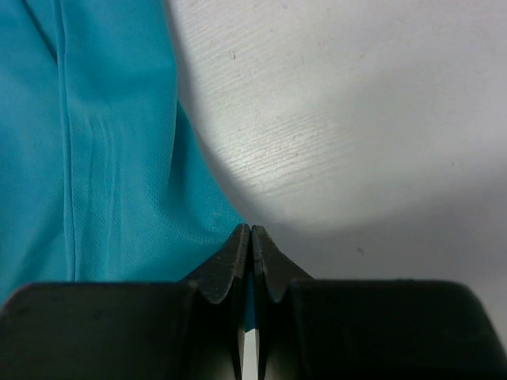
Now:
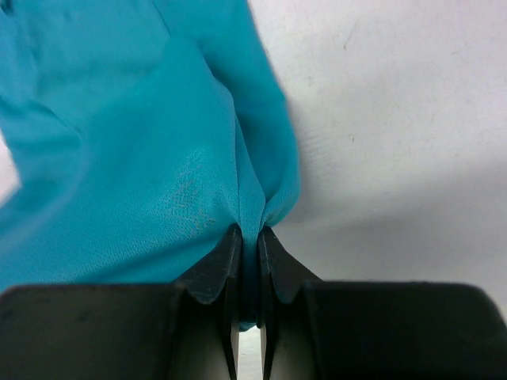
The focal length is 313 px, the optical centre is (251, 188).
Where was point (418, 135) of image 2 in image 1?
[308, 39]
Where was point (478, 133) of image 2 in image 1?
[383, 24]
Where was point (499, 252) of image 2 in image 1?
[423, 180]
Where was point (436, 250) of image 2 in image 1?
[344, 186]
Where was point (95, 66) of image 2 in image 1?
out of view
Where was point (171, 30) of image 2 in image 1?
out of view
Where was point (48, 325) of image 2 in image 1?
on the gripper
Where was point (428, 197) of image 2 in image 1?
[328, 117]
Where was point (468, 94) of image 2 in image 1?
out of view
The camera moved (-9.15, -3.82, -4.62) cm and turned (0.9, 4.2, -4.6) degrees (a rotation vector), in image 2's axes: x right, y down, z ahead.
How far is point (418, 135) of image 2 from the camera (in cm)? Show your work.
Match in image 1: (308, 39)
Lens distortion: small
Without the rotation = (308, 39) rotated by (-0.9, -4.2, 4.6) degrees = (296, 51)
Parallax in x = 296 - 418 = -122 px
Pixels from centre = 296 - 251 = 45 px
Depth = (focal length * move right - pixels from centre * move ahead) / parallax = (313 * (-9.15) - 45 * (-4.62)) / (-122) = (-2863.95 - (-207.9)) / (-122) = -2656.05 / (-122) = 21.8 cm
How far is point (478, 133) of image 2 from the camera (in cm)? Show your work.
Match in image 1: (383, 24)
Lens distortion: small
Without the rotation = (383, 24) rotated by (-0.9, -4.2, 4.6) degrees = (368, 45)
Parallax in x = 368 - 478 = -110 px
Pixels from centre = 368 - 251 = 117 px
Depth = (focal length * move right - pixels from centre * move ahead) / parallax = (313 * (-9.15) - 117 * (-4.62)) / (-110) = (-2863.95 - (-540.54)) / (-110) = -2323.41 / (-110) = 21.1 cm
